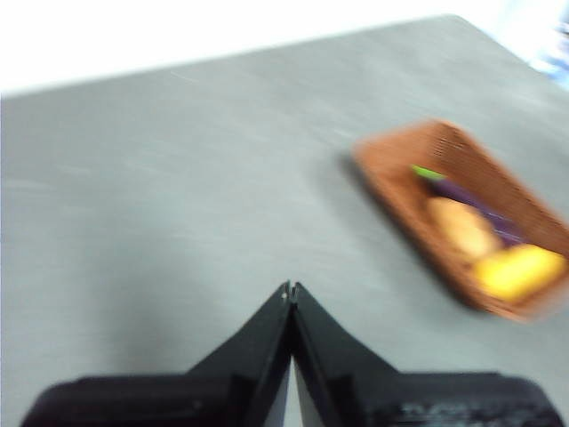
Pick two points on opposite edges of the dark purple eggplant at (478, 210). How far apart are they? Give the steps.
Actual size: about 17.7 cm
Edges: (418, 165), (520, 242)
Size in pixels = sqrt((520 - 418)^2 + (242 - 165)^2) = 128 px
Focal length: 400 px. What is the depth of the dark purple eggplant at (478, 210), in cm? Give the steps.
Depth = focal length * actual size / size in pixels = 400 * 17.7 / 128 = 55.3 cm
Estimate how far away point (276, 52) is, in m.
0.818
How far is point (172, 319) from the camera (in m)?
0.449
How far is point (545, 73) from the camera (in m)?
0.909
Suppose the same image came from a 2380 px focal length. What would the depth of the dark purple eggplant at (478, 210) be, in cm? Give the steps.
Depth = focal length * actual size / size in pixels = 2380 * 17.7 / 128 = 329.1 cm
